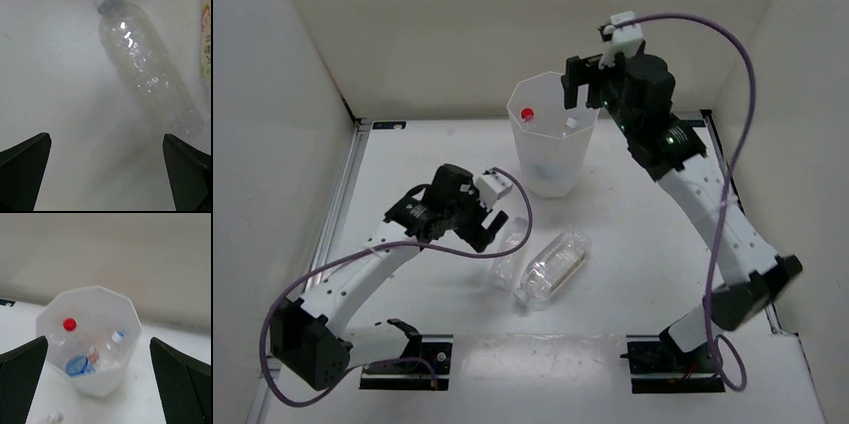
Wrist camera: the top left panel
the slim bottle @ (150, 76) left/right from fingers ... right 5.5 centimetres
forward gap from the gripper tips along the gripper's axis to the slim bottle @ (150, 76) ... 13.1 centimetres
